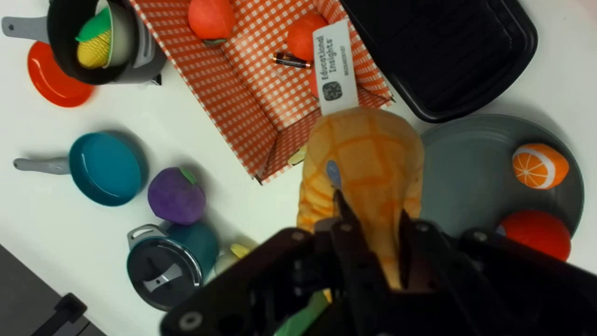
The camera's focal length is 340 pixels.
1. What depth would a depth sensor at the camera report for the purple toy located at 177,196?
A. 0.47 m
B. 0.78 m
A
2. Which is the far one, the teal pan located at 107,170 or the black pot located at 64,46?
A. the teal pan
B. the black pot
A
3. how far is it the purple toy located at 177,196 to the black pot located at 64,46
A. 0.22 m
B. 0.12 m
A
